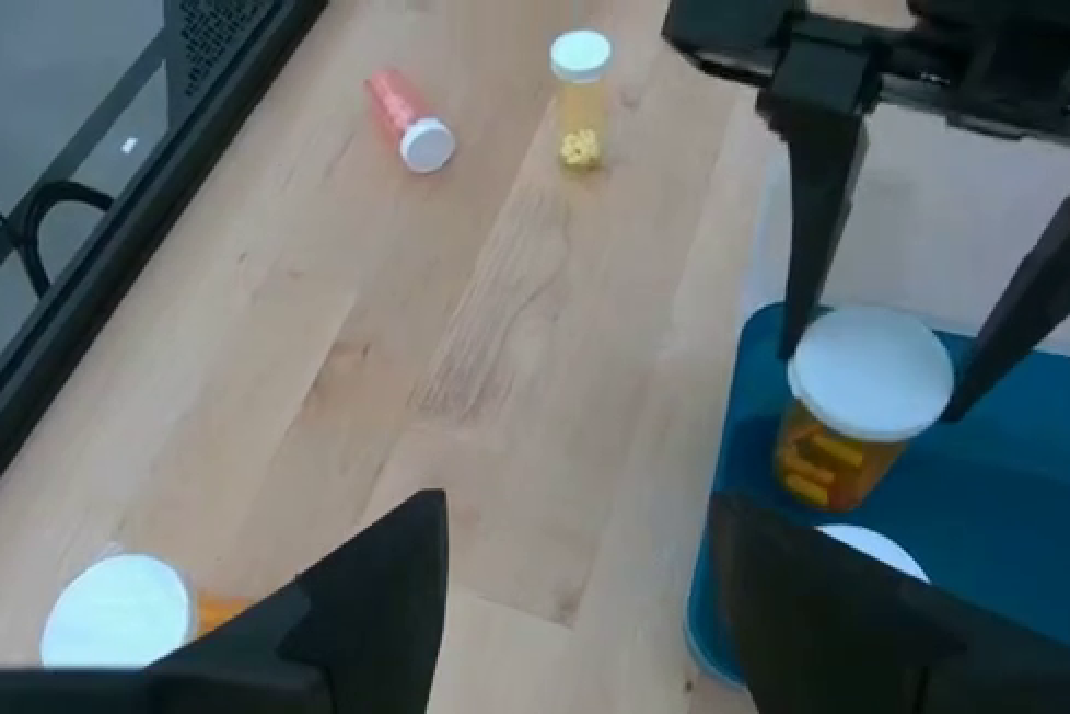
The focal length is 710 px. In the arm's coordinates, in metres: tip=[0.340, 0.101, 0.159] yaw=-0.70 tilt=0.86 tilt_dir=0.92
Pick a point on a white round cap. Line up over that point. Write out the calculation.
White round cap: pixel (121, 623)
Spot straight below the gripper: (576, 677)
Gap right in the image ≈ -0.134 m
Gap up in the image ≈ 0.007 m
Image right, in the arm's axes = (cos(yaw), sin(yaw)) = (cos(-0.70), sin(-0.70)) = (0.765, -0.644)
Image up, in the arm's axes = (-sin(yaw), cos(yaw)) = (0.644, 0.765)
Move = gap right · image right + gap up · image up = -0.134 · (0.765, -0.644) + 0.007 · (0.644, 0.765) = (-0.098, 0.092) m
New position = tip + move = (0.340, 0.101) + (-0.098, 0.092) = (0.242, 0.193) m
Length of the move = √((-0.098)² + 0.092²) = 0.134 m
Lined up already (within 0.02 m)? 0.134 ≥ 0.02, so no
